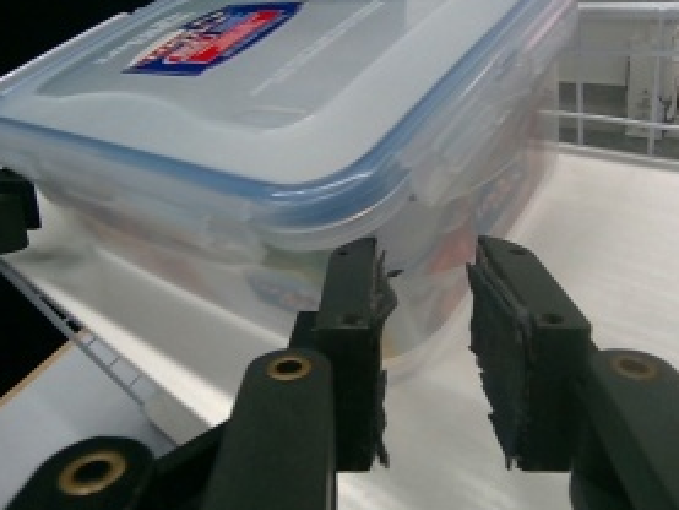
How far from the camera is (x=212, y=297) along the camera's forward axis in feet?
0.610

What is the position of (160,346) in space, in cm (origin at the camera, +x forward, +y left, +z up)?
(18.2, 5.9, -3.1)

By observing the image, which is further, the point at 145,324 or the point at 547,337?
the point at 145,324

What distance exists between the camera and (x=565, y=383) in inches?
2.72

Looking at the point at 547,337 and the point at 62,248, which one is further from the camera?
the point at 62,248

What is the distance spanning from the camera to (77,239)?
9.82 inches

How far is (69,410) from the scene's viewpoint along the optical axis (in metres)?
0.468

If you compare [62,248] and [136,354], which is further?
[62,248]

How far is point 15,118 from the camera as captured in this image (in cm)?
20.3

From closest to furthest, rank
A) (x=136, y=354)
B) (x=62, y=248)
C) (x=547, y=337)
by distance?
(x=547, y=337) → (x=136, y=354) → (x=62, y=248)

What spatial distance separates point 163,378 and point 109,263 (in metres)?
0.077

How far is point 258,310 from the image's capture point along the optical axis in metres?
0.168

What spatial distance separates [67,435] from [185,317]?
33.2 centimetres

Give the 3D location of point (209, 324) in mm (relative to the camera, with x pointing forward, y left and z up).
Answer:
(183, 43, -23)

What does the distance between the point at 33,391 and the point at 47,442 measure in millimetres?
70

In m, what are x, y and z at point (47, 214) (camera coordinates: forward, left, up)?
(0.274, 0.143, 0.020)

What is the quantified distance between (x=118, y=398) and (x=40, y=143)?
326mm

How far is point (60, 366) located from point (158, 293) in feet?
1.228

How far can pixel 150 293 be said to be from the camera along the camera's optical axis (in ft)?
0.672

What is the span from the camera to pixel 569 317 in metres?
0.069

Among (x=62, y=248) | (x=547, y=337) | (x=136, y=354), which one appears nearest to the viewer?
(x=547, y=337)

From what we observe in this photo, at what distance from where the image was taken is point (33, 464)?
0.439 m

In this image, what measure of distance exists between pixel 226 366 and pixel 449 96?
104 mm
